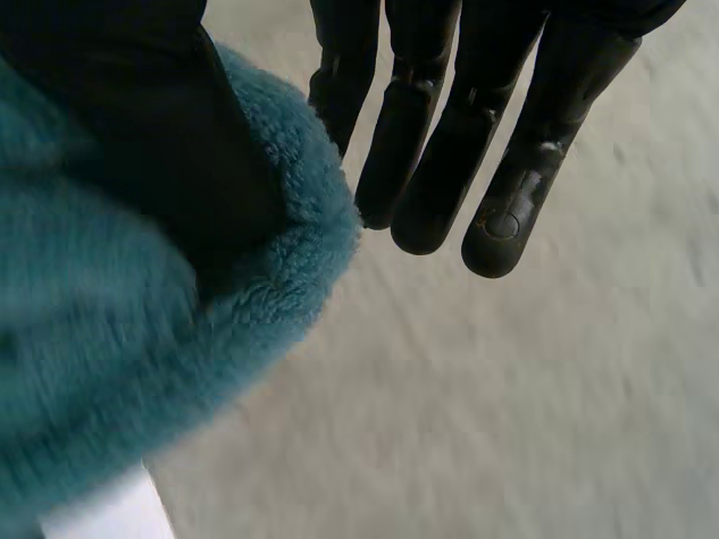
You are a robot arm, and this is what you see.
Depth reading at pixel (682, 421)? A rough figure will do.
44 cm
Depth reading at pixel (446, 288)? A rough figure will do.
47 cm
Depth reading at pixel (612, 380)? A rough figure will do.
45 cm
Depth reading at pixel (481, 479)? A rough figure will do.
44 cm
